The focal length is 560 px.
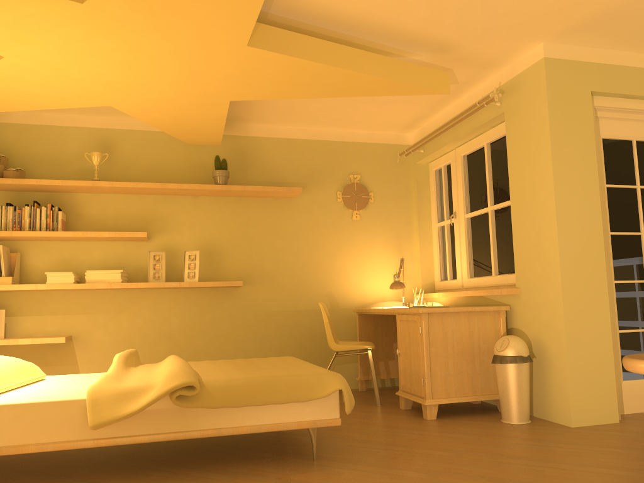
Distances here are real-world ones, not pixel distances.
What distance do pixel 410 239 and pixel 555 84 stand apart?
7.02 ft

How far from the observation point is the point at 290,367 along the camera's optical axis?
3072 millimetres

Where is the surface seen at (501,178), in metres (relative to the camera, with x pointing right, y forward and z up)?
(1.38, 4.28, 0.48)

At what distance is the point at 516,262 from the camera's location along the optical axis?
3840 mm

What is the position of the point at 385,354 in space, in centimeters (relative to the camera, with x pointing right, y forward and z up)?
(56, 498, -101)

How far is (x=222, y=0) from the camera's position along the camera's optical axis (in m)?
2.54

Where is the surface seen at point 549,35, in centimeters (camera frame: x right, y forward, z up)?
(143, 349, 129)

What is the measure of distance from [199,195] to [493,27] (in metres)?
2.71

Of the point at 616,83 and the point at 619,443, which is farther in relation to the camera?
the point at 616,83

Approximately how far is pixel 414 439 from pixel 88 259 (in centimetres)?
299

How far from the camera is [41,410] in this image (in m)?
2.41

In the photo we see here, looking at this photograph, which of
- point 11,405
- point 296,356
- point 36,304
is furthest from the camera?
point 296,356

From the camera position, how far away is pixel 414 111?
4819mm

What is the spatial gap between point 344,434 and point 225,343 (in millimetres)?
1791

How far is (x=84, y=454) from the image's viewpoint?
2999 millimetres

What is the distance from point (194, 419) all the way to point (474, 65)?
296 cm

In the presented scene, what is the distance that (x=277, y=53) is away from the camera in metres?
3.09

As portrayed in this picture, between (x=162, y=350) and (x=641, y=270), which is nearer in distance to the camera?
(x=641, y=270)

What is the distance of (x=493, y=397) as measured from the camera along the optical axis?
3.76m

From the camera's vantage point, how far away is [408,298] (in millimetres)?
5281

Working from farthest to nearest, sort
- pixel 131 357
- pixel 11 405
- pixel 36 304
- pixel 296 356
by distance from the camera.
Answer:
pixel 296 356
pixel 36 304
pixel 131 357
pixel 11 405

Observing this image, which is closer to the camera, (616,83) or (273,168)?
(616,83)

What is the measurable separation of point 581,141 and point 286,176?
251 centimetres
